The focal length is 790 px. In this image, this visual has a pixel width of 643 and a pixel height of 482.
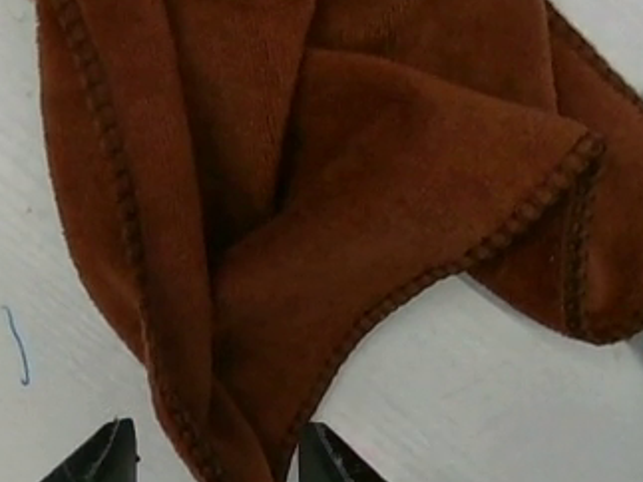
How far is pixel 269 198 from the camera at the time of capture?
20.0 cm

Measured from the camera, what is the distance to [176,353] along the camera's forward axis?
18.6 centimetres

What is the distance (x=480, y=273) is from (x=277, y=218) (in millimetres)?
53

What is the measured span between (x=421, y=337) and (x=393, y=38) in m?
0.08

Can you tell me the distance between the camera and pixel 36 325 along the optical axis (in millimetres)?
216

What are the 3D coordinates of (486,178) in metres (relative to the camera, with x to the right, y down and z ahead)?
(0.036, -0.013, 0.180)

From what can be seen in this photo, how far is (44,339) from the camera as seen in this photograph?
0.709 feet

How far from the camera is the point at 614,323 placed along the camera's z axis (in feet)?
0.68

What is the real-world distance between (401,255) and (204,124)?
0.187ft

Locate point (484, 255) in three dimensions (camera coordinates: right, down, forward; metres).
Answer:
(0.037, 0.004, 0.187)

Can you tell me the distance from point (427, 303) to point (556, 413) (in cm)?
4.8

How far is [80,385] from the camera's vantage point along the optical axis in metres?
0.22

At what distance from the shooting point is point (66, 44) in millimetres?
180

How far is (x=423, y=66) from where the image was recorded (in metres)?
0.20

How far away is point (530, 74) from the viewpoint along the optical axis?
19.7 centimetres

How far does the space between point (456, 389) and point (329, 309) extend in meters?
0.05

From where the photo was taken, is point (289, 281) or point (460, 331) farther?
point (460, 331)

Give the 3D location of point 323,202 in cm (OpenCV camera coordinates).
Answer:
(0.0, -0.9, 19.1)

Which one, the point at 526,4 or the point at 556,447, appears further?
the point at 556,447

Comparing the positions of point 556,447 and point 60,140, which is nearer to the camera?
point 60,140
